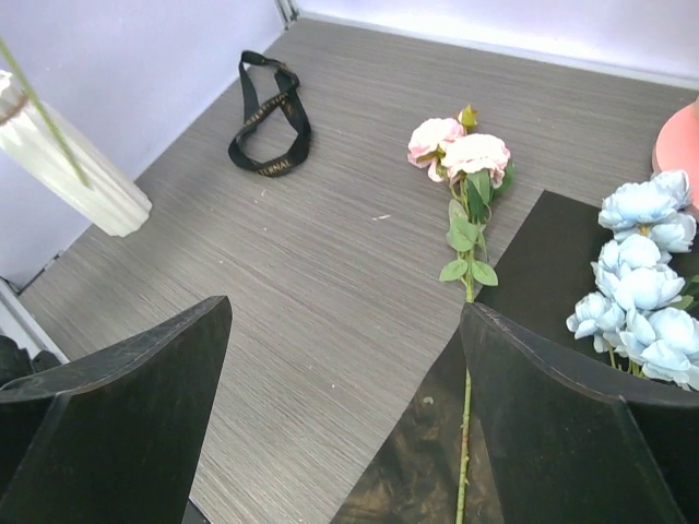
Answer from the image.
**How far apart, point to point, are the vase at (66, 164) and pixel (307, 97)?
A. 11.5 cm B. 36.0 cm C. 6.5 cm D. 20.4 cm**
B.

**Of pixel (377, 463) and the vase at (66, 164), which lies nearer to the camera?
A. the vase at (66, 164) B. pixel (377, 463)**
B.

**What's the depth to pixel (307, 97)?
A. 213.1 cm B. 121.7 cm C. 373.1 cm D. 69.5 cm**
D.

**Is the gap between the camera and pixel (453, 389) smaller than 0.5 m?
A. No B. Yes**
B.

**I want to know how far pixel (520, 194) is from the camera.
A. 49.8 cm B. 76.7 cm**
A.

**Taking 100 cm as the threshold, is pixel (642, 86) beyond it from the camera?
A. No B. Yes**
A.

